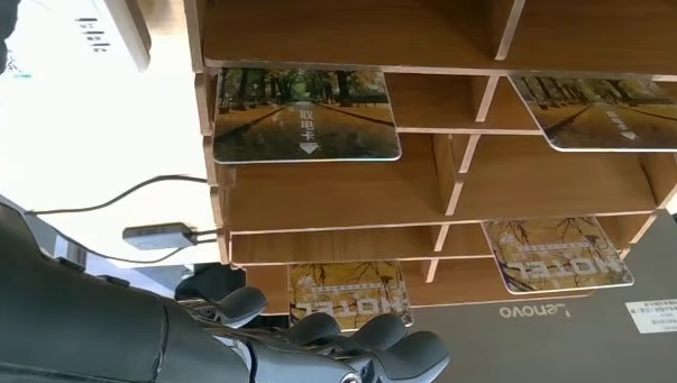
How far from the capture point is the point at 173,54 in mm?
261

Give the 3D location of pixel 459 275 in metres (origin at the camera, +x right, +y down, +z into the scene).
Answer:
(0.063, 0.044, 0.254)

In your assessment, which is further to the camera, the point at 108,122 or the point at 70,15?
the point at 108,122

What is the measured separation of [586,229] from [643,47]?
0.079m

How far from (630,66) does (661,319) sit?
0.327 meters

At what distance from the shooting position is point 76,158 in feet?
1.160

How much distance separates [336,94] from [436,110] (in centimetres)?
4.8

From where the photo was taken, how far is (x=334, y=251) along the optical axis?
0.227 meters

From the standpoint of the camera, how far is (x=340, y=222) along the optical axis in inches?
8.24

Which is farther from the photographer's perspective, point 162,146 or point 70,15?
point 162,146

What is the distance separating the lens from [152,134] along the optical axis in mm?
336

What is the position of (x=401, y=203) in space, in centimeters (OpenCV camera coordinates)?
(2.8, 0.6, 21.5)

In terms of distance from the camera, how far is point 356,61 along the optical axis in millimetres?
157

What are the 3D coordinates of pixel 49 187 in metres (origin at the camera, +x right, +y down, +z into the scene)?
(-0.239, -0.004, 0.390)

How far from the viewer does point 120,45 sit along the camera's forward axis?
0.214m

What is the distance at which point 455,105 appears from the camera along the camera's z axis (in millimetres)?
183

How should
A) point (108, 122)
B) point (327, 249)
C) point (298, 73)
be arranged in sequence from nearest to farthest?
point (298, 73)
point (327, 249)
point (108, 122)

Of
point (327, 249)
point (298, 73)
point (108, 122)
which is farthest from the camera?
point (108, 122)

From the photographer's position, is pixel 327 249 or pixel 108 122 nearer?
pixel 327 249

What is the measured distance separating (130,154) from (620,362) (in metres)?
0.410

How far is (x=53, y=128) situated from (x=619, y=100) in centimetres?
31.8

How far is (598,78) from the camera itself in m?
0.169

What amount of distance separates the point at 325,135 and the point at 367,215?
7.9cm
